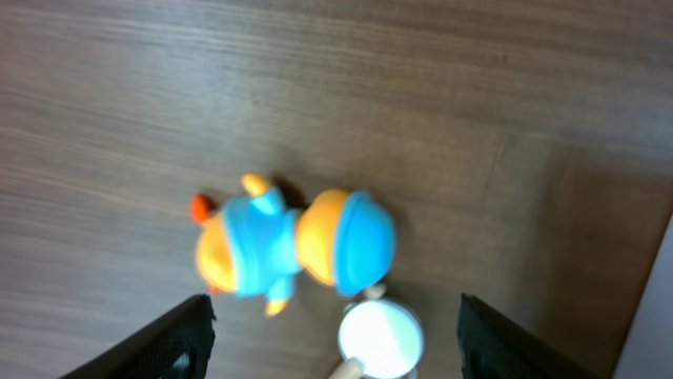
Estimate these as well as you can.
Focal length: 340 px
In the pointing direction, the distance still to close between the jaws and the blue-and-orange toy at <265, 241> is 7.2 centimetres.
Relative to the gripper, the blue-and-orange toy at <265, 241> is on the left.
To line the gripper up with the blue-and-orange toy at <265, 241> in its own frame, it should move 3.5 centimetres to the left and 2.6 centimetres down.
